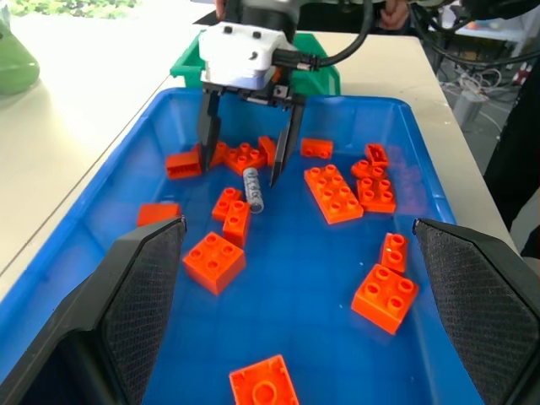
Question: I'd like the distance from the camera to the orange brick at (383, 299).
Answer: 19.8cm

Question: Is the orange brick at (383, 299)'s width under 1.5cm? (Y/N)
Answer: N

